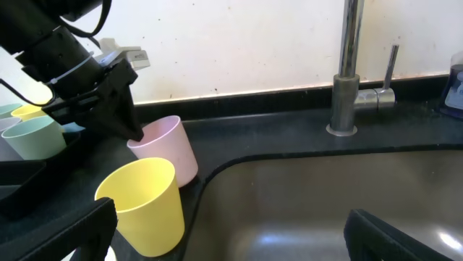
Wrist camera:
Suppose the faucet slid a tiny bit left within the picture. Would its on-screen distance from the pink cup located at <164, 143> grow?
Answer: no
Suppose the robot picks up the faucet, then the pink cup located at <164, 143>. Which way does its hand move between the picks, right or left?
Answer: left
If you spun the picture half a turn, which of the pink cup located at <164, 143> or the faucet would sit lower in the frame?
Answer: the faucet
Would a gripper entering from the right border of the photo reach the yellow cup located at <140, 187> sooner than one entering from the left border?
Answer: no
Which half, top or bottom, does the yellow cup located at <140, 187> occupy after the frame is given a three-quarter turn anticlockwise?
Answer: top
